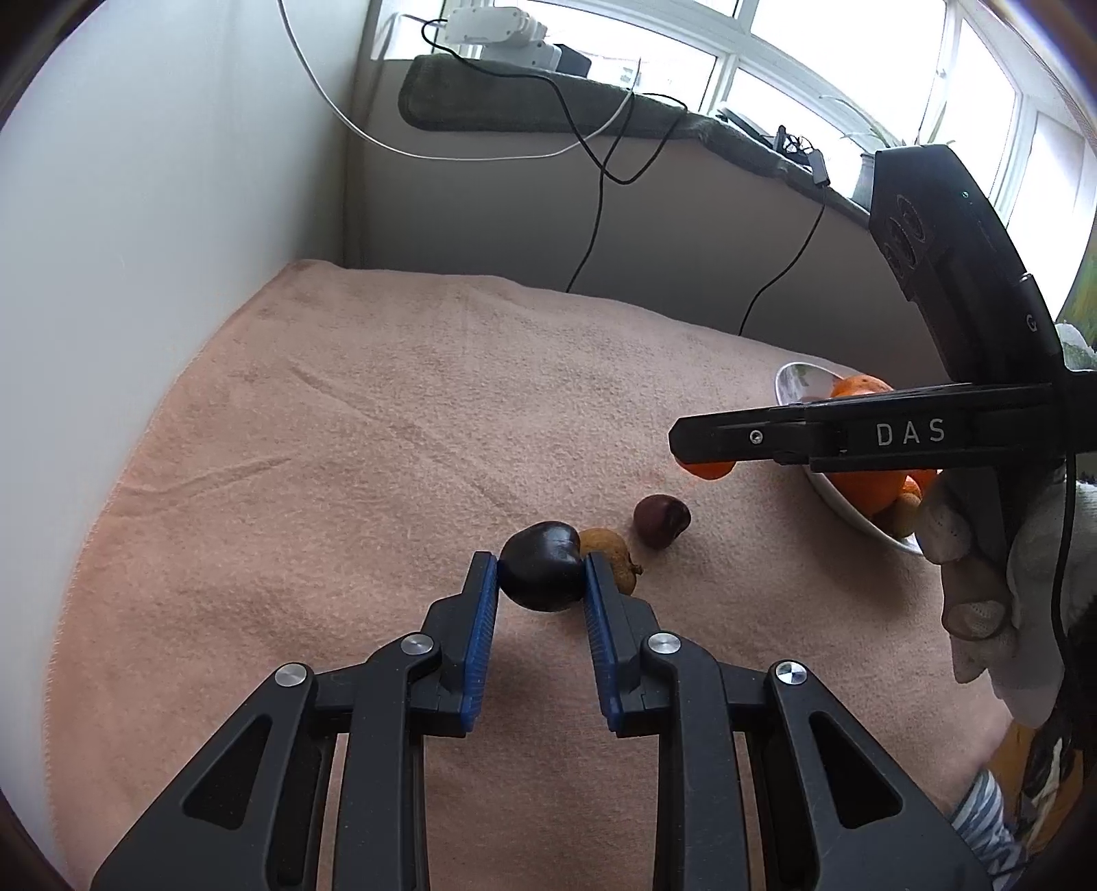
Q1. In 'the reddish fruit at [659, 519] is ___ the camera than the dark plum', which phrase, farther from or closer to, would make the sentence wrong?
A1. closer to

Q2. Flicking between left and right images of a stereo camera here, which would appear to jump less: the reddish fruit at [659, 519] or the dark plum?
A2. the reddish fruit

